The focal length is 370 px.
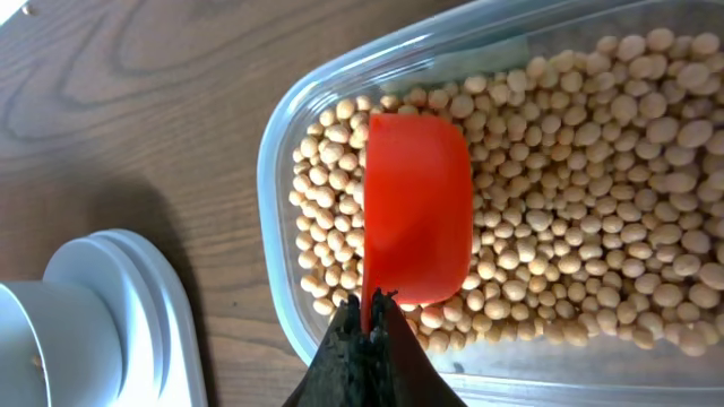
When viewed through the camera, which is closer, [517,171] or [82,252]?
[517,171]

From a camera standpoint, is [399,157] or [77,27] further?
[77,27]

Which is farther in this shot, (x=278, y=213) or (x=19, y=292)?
(x=19, y=292)

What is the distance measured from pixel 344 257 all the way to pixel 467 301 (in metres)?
0.05

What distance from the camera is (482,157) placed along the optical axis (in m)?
0.13

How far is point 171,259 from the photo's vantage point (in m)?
0.27

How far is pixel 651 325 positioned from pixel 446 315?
0.06 meters

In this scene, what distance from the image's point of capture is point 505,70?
4.66 inches

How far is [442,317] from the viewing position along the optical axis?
0.13 m

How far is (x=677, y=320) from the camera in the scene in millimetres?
105

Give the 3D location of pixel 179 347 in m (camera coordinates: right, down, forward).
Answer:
(-0.119, 0.097, 0.242)

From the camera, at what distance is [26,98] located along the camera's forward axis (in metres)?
0.36

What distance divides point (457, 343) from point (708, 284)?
0.07 m

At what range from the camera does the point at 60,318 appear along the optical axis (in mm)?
214

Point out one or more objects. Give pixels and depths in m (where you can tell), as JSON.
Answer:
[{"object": "clear tub", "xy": [277, 158]}, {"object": "red plastic scoop", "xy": [417, 209], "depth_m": 0.108}]

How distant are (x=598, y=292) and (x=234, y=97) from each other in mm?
221

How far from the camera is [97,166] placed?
31.2 centimetres

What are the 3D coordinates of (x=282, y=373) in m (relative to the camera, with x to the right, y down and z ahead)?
(-0.048, 0.108, 0.230)
